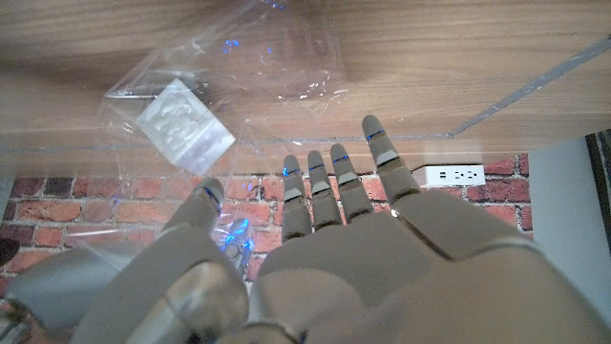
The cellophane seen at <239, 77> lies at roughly 18.6 cm from the camera.
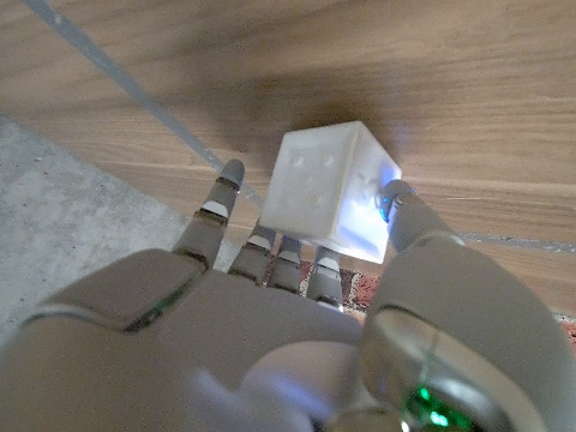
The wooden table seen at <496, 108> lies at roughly 10.3 cm from the camera.
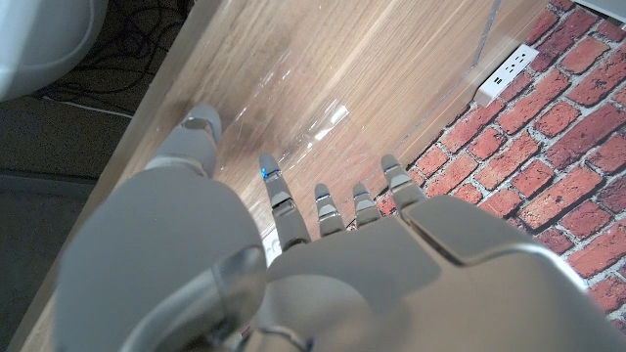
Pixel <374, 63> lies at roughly 22.9 cm from the camera.
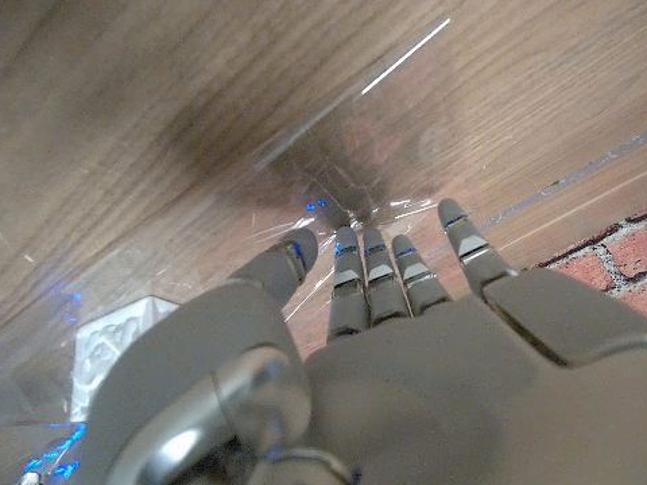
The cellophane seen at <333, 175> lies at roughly 15.3 cm from the camera.
